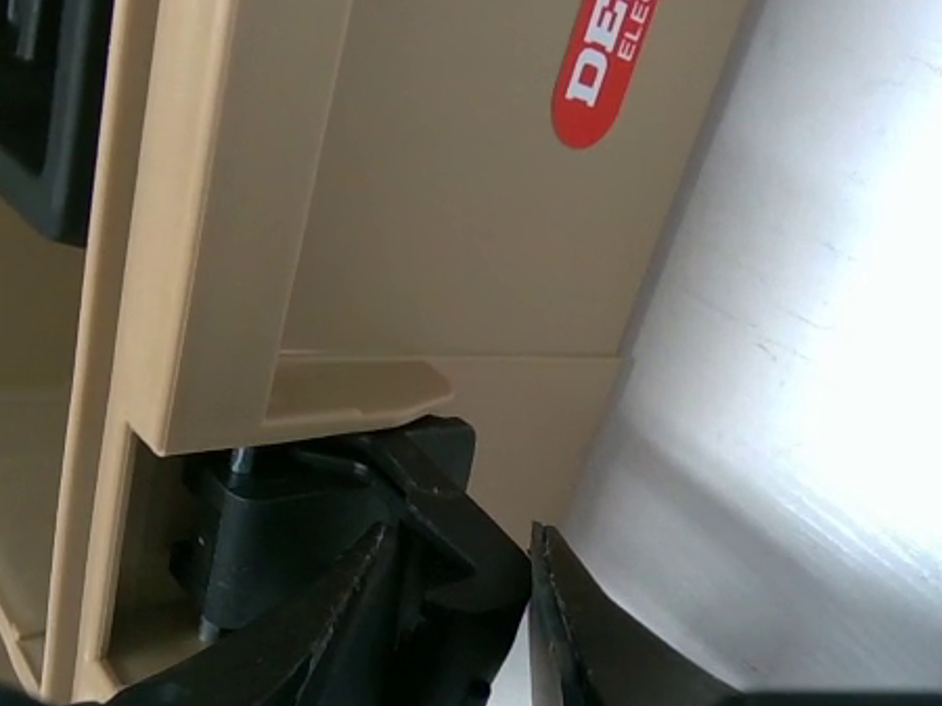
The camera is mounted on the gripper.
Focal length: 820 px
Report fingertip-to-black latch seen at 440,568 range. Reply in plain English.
My estimate: 1.6 cm.
